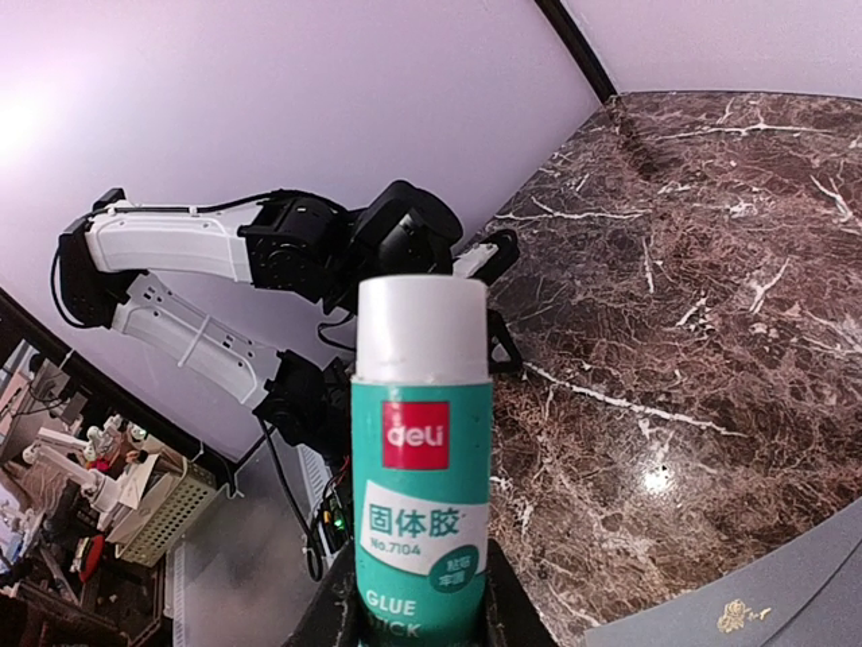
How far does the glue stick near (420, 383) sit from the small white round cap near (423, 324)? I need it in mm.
9 millimetres
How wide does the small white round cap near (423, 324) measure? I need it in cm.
2.1 centimetres
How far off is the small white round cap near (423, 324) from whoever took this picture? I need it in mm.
68 millimetres
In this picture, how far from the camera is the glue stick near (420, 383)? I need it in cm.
6.7 centimetres
